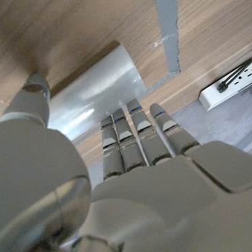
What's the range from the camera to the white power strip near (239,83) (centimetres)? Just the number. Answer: 39.5
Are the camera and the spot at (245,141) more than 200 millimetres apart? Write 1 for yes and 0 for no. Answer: 1
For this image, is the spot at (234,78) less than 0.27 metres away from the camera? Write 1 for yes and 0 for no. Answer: 0
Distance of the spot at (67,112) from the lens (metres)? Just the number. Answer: 0.129
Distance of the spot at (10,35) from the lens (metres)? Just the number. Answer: 0.092
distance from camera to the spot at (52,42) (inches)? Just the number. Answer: 4.3
